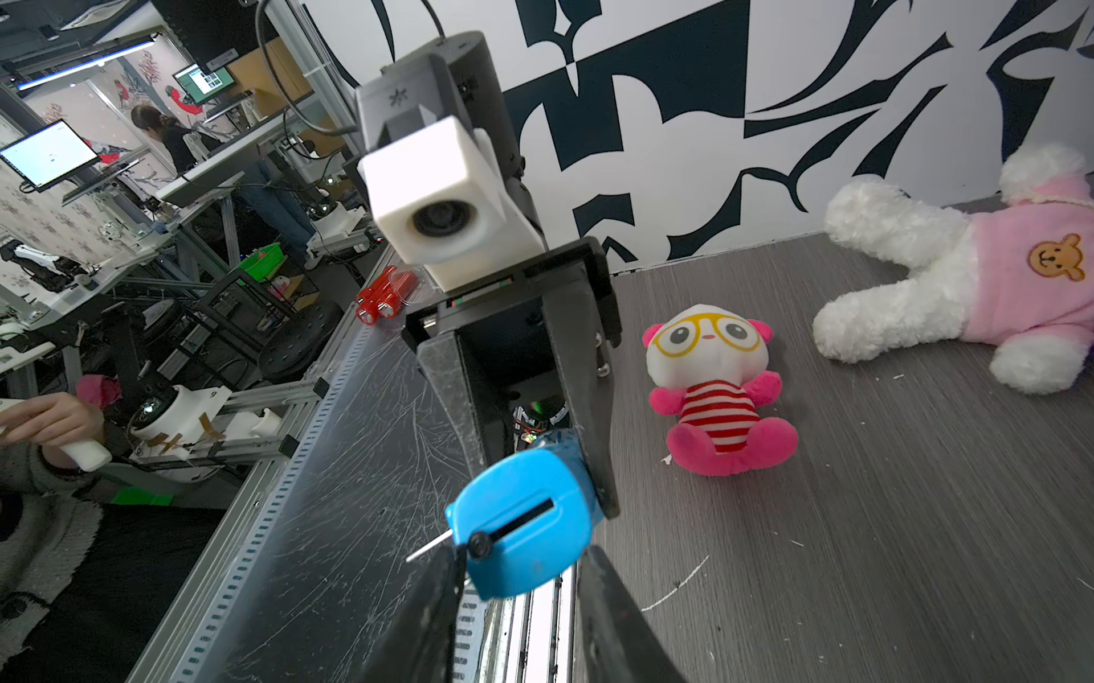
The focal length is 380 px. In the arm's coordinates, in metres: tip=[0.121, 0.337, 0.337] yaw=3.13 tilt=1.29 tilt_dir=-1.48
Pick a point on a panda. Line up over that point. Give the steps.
Panda: pixel (715, 389)
Going straight down, the gripper lands at: (530, 563)
Error right in the image ≈ 0.111 m
Error up in the image ≈ 0.219 m
Image right, in the arm's axes = (cos(yaw), sin(yaw)) = (cos(3.13), sin(3.13)) = (-1.000, 0.012)
Image up, in the arm's axes = (-sin(yaw), cos(yaw)) = (-0.012, -1.000)
Move = error right × image right + error up × image up = 0.111 × (-1.000, 0.012) + 0.219 × (-0.012, -1.000) = (-0.114, -0.218) m
New position = tip + move = (0.121, 0.337) + (-0.114, -0.218) = (0.007, 0.119) m
Length of the move = √((-0.114)² + (-0.218)²) = 0.246 m
Lined up to begin with (within 0.02 m)? 0.246 ≥ 0.02, so no
